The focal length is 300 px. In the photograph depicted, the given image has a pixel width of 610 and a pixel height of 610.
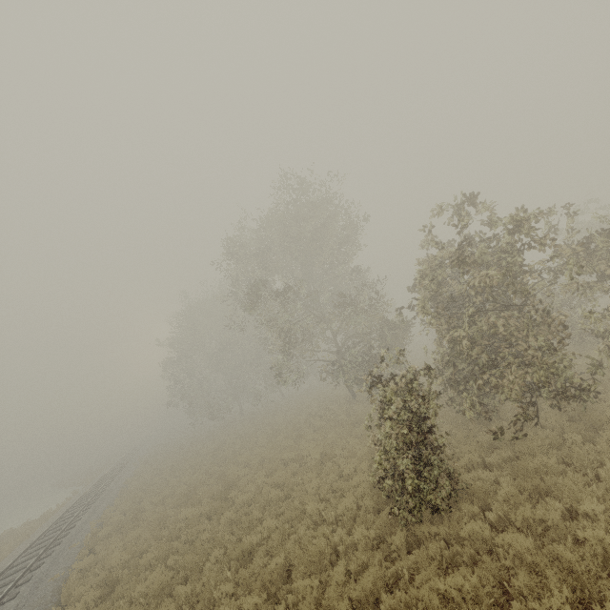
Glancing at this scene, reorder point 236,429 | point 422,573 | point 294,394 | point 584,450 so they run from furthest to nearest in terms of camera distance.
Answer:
point 294,394 → point 236,429 → point 584,450 → point 422,573

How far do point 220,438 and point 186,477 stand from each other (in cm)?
1045

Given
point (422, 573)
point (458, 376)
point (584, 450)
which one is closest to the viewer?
point (422, 573)

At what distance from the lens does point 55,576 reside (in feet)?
39.5

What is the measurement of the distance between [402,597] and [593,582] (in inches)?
118

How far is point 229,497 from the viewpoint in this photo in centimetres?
1367

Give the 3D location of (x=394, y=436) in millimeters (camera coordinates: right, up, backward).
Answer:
(2010, -2956, -6879)

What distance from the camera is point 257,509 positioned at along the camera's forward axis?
1112 centimetres

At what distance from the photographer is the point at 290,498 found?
11.4 m

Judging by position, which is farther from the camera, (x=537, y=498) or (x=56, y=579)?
(x=56, y=579)

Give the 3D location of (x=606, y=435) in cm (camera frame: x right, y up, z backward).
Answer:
(816, -352, -825)

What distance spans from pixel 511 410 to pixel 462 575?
24.3 ft

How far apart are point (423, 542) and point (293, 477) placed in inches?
280

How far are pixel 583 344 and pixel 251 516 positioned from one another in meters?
16.9

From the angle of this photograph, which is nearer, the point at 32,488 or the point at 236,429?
the point at 236,429

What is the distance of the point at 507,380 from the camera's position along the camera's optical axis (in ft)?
27.4

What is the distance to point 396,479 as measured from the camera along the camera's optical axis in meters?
7.09

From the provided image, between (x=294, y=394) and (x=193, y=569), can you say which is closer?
(x=193, y=569)

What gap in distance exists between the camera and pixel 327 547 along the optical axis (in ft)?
25.8

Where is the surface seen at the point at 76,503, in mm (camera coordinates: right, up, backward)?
(-18243, -15882, -24375)
